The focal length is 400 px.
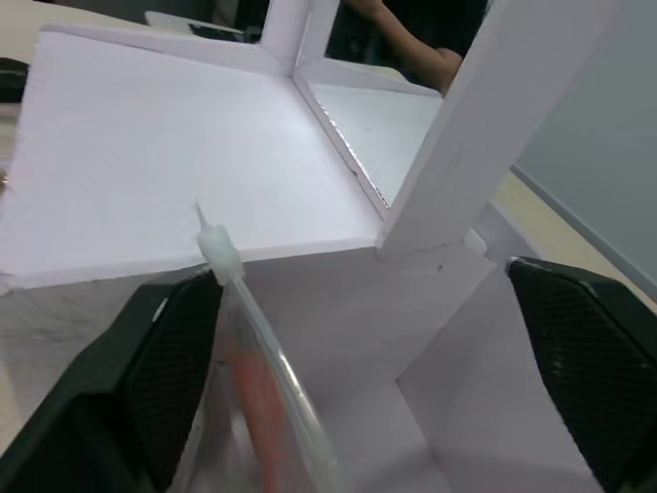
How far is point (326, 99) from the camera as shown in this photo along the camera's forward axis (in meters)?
0.241

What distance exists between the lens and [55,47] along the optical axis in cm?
18.0

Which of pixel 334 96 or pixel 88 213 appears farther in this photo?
pixel 334 96

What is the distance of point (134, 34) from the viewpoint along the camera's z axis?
8.13 inches

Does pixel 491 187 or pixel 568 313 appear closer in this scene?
pixel 568 313

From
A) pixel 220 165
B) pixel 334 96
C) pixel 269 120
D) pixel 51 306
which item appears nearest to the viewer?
pixel 51 306

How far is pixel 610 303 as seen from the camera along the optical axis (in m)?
0.070

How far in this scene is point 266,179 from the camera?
0.525 feet

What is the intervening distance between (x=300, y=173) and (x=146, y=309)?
0.110 meters

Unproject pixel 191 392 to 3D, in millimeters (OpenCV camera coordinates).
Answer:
(-27, 29, 77)

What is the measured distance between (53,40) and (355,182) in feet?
0.504

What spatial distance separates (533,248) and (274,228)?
11.8cm

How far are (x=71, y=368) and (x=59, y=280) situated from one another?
0.157 feet

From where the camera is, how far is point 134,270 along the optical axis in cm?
10.5

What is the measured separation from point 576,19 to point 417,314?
5.20 inches

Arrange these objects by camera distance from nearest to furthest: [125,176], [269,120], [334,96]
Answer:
[125,176] → [269,120] → [334,96]

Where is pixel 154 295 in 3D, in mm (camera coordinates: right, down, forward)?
(-33, 10, 75)

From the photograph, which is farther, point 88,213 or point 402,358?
point 402,358

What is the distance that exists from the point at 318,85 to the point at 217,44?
6.4 cm

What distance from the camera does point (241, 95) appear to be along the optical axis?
8.33 inches

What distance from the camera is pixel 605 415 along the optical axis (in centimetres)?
6.8

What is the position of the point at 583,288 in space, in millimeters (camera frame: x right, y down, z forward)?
(48, 9, 75)

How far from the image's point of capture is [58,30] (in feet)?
0.621
